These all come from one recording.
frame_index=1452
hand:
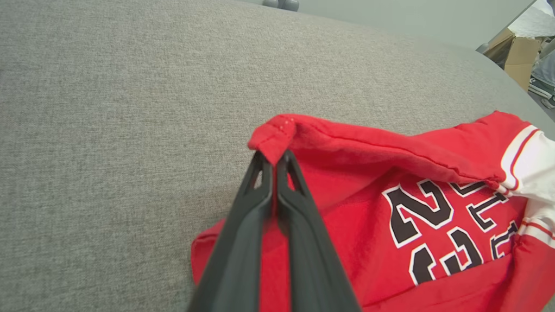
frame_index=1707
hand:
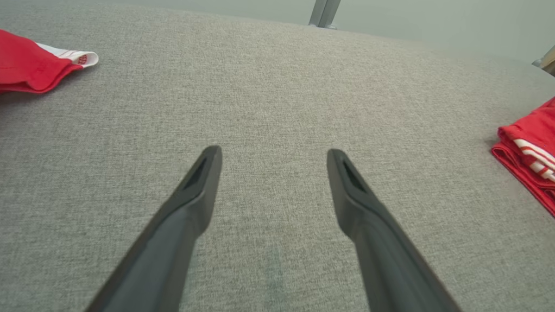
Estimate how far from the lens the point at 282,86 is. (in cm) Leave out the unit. 24.0
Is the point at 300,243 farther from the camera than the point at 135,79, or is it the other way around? point at 135,79
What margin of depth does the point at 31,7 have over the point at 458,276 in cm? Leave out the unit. 6.3
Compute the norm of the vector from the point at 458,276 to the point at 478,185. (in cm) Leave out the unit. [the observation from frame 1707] 8.9
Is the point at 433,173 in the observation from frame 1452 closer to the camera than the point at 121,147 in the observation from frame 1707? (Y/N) N.
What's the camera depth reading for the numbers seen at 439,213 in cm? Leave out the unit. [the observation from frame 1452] 21.9
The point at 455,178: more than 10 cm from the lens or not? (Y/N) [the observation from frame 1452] Y.
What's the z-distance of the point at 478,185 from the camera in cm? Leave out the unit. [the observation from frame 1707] 22.3
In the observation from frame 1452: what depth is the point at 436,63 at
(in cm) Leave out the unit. 38.9
